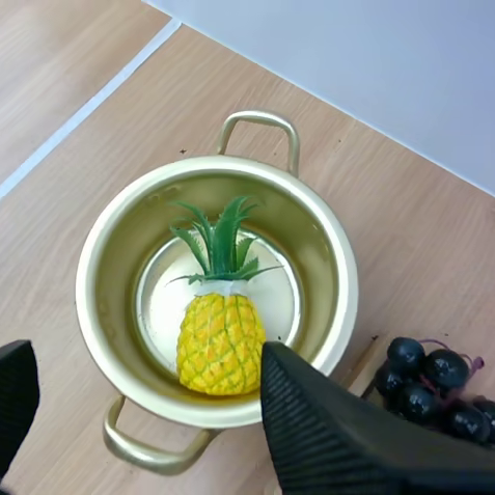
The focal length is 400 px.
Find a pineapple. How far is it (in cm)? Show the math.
Location: (222, 338)
Edge pixels: (219, 218), (226, 394)
Apparent span = √((226 - 219)² + (394 - 218)²) = 176 px
Physical span ≈ 11.0 cm
Distance = focal length × physical span / apparent span = 400 × 11.0 / 176 = 25.0 cm
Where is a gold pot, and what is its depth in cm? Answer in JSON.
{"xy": [130, 303], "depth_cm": 28.9}
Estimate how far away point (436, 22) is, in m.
0.241
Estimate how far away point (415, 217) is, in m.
0.311
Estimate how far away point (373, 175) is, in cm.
32.7
